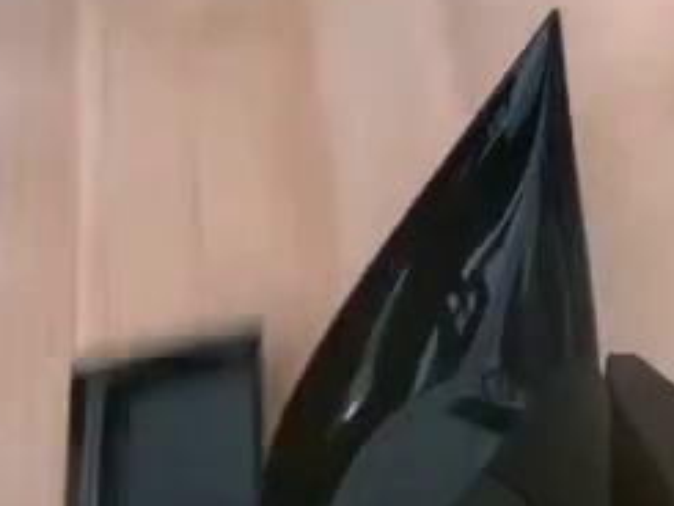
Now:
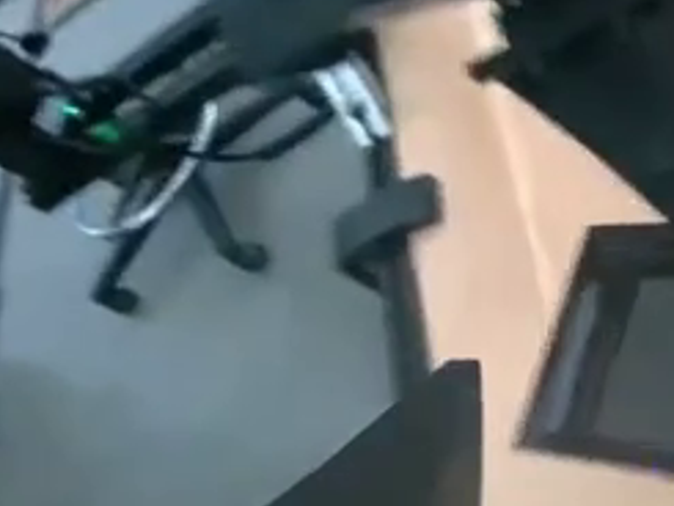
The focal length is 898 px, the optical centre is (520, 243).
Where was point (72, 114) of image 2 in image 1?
out of view
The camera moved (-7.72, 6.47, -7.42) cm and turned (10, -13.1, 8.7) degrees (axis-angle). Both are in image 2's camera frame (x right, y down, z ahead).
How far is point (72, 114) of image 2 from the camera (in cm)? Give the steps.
Match in image 1: out of view, so can't triangulate
Estimated depth ≈ 57.4 cm
